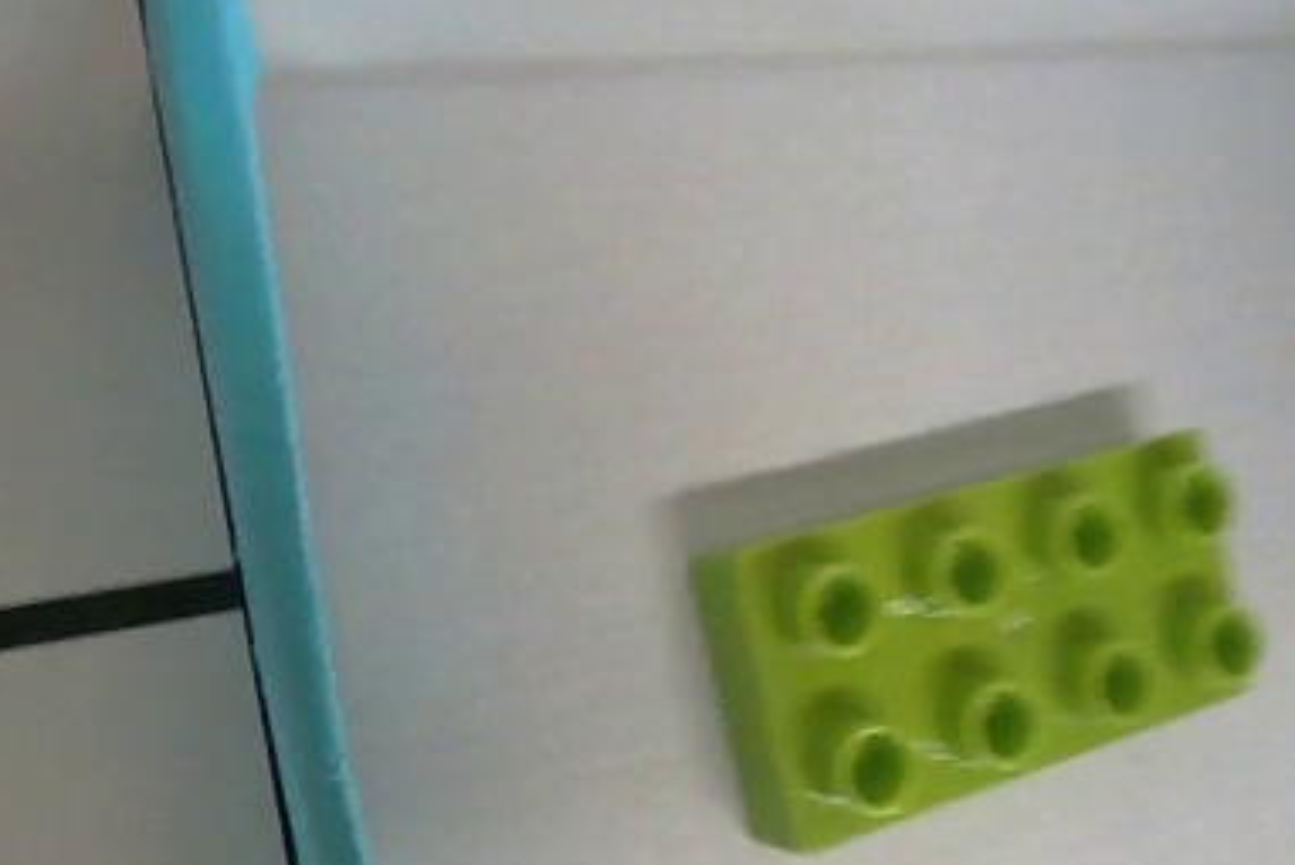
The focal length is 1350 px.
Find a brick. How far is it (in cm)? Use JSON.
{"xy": [1001, 629], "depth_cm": 14.5}
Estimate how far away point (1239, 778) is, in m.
0.172
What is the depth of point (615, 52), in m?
0.143
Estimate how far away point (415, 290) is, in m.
0.135
